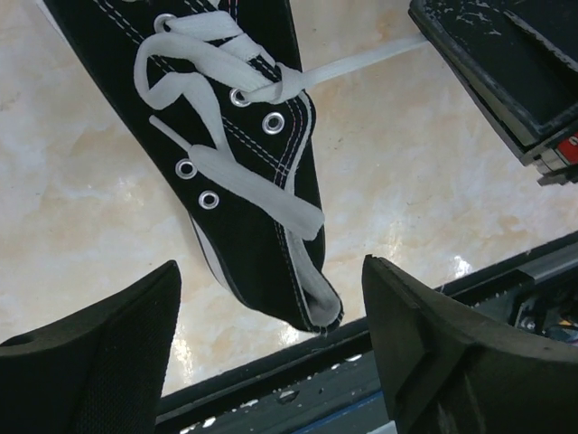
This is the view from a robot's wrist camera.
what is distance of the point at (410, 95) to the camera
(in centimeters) 23.1
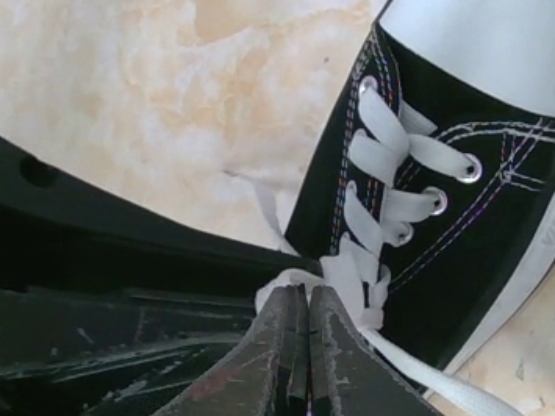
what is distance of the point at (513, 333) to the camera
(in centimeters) 22.6
